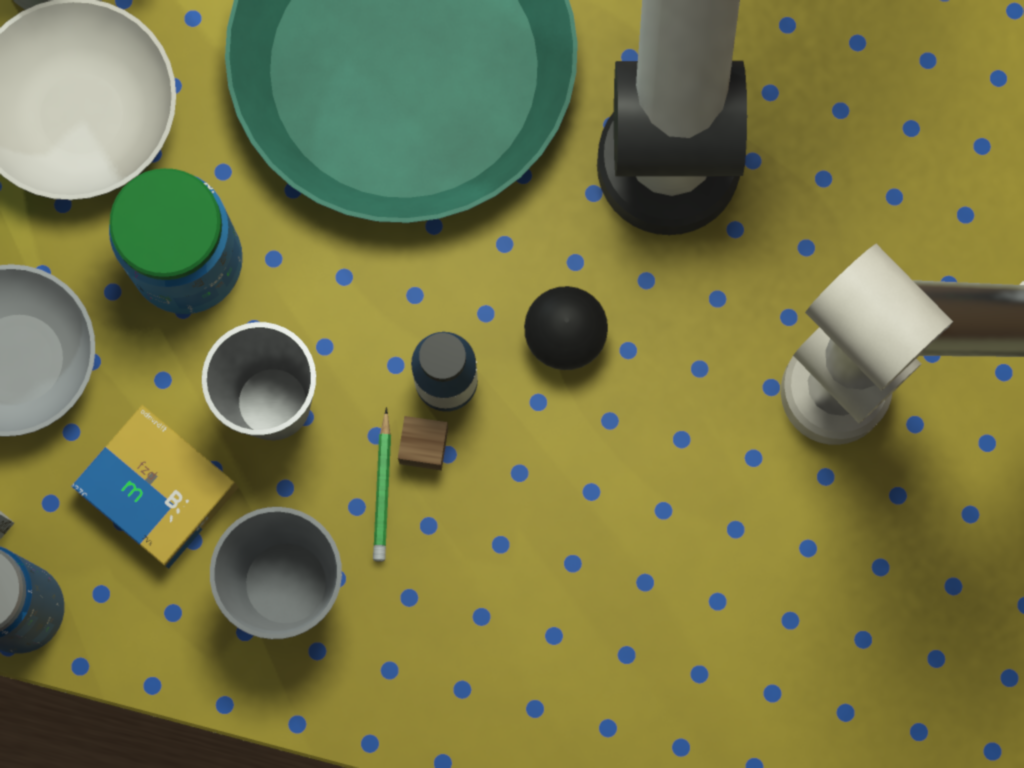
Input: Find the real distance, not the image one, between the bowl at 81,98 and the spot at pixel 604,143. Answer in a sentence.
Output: The spot at pixel 604,143 lies at a distance from the bowl at 81,98 of about 0.37 m.
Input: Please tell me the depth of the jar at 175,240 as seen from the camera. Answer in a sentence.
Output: The jar at 175,240 sits 1.71 m from the camera.
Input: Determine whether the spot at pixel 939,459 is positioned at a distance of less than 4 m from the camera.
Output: yes
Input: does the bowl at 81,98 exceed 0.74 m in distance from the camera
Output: yes
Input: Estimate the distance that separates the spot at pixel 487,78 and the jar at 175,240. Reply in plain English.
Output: Straight-line distance, the spot at pixel 487,78 to the jar at 175,240: 0.27 m.
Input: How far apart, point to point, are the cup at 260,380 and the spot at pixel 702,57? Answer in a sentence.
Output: distance from the cup at 260,380 to the spot at pixel 702,57 is roughly 0.41 m
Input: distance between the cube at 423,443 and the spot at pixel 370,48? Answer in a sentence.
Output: The vector from the cube at 423,443 to the spot at pixel 370,48 has a length of 0.29 m.
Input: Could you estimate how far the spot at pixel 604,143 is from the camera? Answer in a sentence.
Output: The estimated depth of the spot at pixel 604,143 from the camera is 1.81 m.
